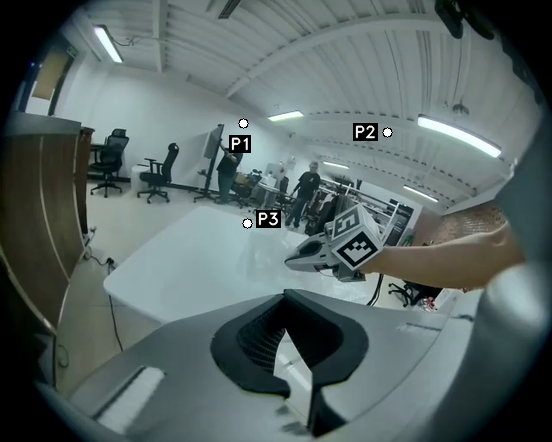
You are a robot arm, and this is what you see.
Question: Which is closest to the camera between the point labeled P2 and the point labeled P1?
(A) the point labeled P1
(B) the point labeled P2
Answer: B

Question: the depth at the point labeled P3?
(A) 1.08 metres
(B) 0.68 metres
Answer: B

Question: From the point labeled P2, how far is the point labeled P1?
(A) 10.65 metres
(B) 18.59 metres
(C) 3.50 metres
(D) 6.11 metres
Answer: C

